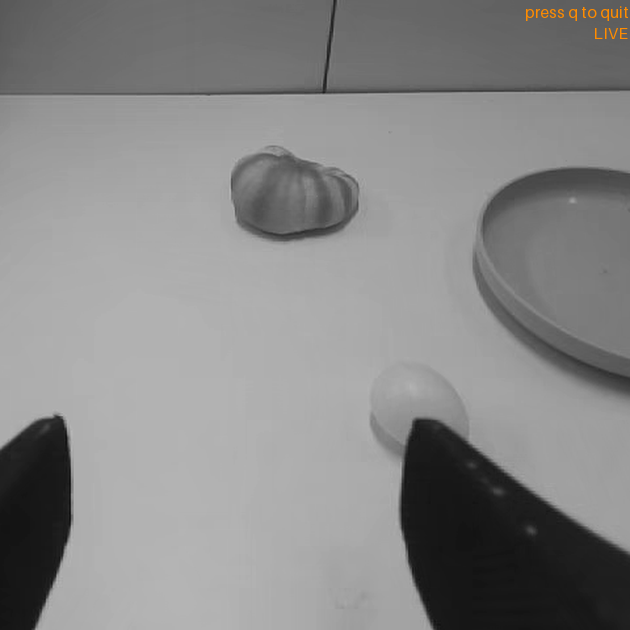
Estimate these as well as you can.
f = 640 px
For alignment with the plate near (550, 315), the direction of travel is right.
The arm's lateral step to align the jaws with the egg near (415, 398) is 108 millimeters to the right.
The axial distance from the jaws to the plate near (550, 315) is 319 millimeters.
